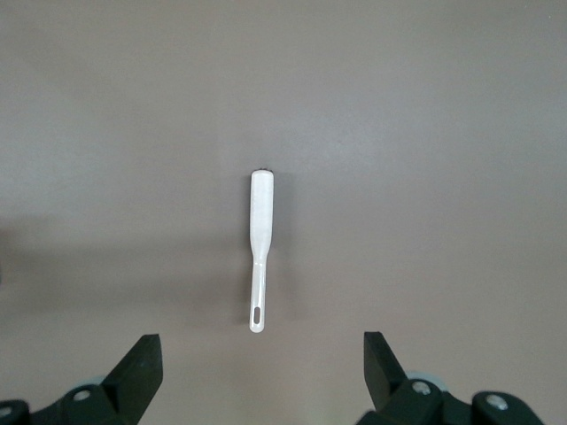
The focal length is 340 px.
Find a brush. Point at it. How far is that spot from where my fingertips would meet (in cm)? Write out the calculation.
Where the fingertips would meet: at (263, 338), depth ≈ 16.4 cm
Brush: at (259, 250), depth ≈ 61.7 cm
Ahead = object depth − fingertip depth = 61.7 − 16.4 = 45.3 cm
Right of the fingertips ≈ -3.7 cm
Down from the fingertips ≈ 0.5 cm
Total distance = √(ahead² + right² + down²) = √(45.3² + (-3.7)² + 0.5²) = 45.5 cm
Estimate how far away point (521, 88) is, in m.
0.629
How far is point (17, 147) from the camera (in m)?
0.621
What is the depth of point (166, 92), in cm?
61.7
